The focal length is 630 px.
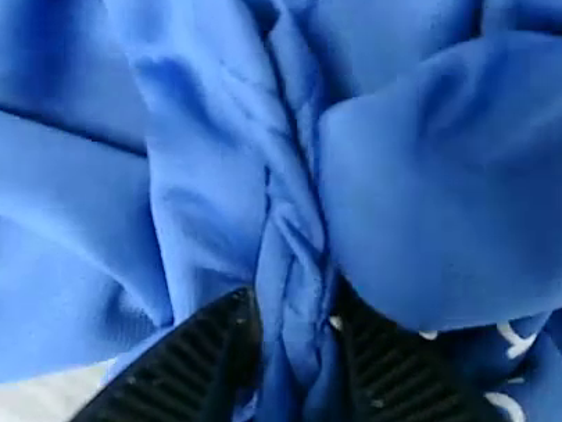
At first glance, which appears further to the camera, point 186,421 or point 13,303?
point 13,303

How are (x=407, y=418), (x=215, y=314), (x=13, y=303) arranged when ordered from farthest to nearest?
(x=13, y=303) > (x=215, y=314) > (x=407, y=418)

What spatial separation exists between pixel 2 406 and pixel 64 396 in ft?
0.072

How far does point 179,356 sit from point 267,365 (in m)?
0.022

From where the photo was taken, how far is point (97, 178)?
14.9 cm

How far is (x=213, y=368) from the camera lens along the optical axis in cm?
10.3

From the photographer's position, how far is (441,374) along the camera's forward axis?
9.9cm

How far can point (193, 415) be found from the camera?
0.093 m

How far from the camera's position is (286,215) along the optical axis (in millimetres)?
120

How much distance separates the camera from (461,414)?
0.090 meters

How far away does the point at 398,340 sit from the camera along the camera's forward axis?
0.108 meters

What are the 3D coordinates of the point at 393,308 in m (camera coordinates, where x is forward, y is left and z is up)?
(0.118, -0.021, -0.018)

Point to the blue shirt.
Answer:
(304, 83)

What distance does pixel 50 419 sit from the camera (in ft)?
0.677

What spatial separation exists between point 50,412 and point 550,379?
0.494ft

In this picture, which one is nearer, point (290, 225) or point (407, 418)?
point (407, 418)

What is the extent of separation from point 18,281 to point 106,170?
39 mm

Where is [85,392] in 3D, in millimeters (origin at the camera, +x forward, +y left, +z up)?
(198, 59, -55)
